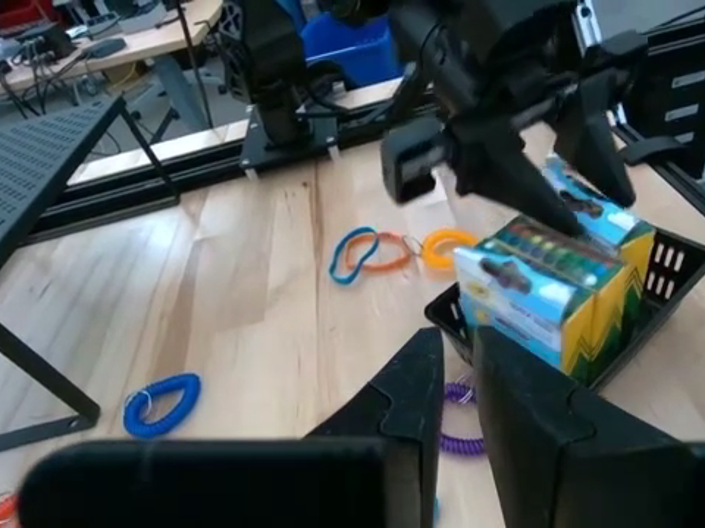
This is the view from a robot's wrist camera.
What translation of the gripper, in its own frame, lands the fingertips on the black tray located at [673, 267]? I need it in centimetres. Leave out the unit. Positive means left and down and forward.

[-16, 5, 20]

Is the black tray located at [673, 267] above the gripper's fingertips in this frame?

yes

